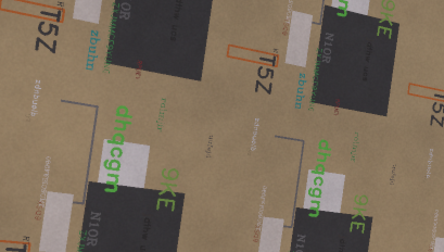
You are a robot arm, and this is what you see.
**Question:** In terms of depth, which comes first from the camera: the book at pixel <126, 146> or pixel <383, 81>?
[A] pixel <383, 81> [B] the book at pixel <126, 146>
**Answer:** [B] the book at pixel <126, 146>

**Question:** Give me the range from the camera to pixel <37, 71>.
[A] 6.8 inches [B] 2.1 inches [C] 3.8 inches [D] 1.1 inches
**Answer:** [A] 6.8 inches

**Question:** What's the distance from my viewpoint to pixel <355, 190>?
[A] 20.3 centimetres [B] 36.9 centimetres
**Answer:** [A] 20.3 centimetres

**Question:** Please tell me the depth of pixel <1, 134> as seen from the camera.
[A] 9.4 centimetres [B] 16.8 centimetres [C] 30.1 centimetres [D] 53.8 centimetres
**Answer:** [B] 16.8 centimetres

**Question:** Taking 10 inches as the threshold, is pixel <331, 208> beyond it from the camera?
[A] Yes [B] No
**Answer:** [B] No

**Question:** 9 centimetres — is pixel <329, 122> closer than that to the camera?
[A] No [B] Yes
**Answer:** [A] No

